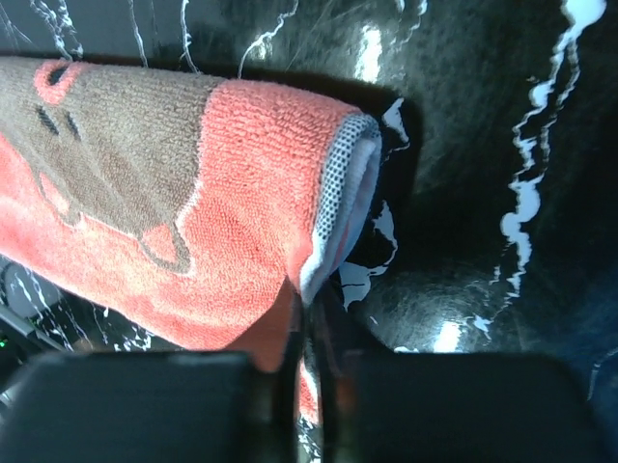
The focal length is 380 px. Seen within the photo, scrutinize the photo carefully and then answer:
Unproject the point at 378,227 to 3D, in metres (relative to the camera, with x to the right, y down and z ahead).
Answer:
(0.022, -0.003, 0.125)

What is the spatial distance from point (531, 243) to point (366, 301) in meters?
0.062

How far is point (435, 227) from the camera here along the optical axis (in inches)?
4.52

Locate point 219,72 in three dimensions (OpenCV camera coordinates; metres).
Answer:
(-0.032, -0.055, 0.128)

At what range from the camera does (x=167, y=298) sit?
182 mm

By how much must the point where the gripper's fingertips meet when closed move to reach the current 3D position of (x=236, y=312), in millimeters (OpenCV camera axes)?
(-30, 13, 9)

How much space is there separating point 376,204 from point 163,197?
0.079 meters

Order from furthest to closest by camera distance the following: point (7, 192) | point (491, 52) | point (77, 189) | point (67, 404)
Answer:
point (7, 192) > point (77, 189) > point (491, 52) > point (67, 404)

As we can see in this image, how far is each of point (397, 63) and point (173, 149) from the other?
0.075 meters

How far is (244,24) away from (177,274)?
0.342 ft

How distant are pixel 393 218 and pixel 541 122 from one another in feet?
0.157

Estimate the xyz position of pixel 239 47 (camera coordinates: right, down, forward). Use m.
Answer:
(-0.023, -0.060, 0.119)

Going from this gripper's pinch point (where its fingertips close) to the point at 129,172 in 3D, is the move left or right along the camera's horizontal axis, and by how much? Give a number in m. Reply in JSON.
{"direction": "left", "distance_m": 0.068}

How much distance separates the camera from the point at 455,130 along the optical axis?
0.099 meters

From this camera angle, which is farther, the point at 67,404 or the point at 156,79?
the point at 156,79

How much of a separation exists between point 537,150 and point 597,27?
27 millimetres

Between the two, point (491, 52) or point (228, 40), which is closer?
point (491, 52)

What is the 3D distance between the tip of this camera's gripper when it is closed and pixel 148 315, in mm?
101

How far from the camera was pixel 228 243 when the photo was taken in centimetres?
13.8

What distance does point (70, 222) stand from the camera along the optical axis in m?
0.195

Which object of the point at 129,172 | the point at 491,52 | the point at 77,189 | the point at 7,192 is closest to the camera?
the point at 491,52

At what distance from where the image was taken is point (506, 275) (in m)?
0.111

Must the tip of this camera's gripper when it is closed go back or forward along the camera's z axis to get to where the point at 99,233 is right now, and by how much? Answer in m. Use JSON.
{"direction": "forward", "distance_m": 0.035}

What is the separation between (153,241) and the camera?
0.163 metres

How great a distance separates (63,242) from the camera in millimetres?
209

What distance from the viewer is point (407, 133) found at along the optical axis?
0.346ft

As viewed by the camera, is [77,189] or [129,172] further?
[77,189]
